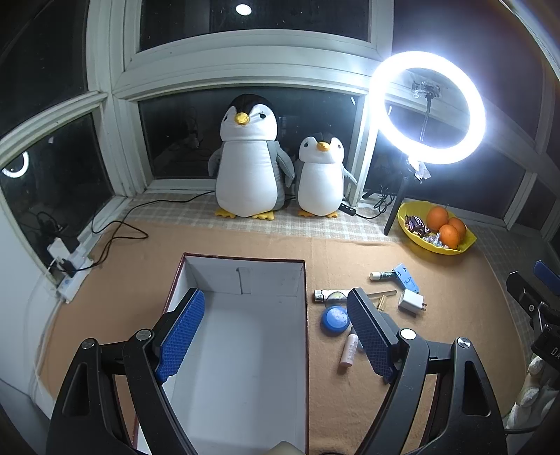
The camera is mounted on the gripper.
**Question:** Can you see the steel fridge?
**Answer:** no

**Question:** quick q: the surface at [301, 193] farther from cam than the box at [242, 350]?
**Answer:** yes

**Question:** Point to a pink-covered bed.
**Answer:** I can't see the pink-covered bed here.

